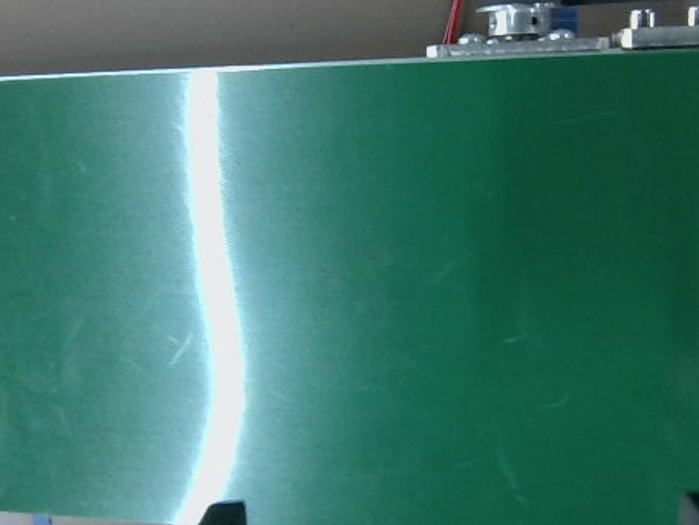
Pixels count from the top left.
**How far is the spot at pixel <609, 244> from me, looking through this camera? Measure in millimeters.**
190 millimeters or so.

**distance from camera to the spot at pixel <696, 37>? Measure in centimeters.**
It's about 17.4 centimeters away.

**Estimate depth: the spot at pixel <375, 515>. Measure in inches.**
Its depth is about 8.9 inches.

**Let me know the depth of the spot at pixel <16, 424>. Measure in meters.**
About 0.253 meters from the camera.

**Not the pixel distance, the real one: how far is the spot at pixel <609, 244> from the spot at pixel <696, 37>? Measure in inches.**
Straight line: 2.3 inches.

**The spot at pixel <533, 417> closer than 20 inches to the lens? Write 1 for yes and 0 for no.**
1

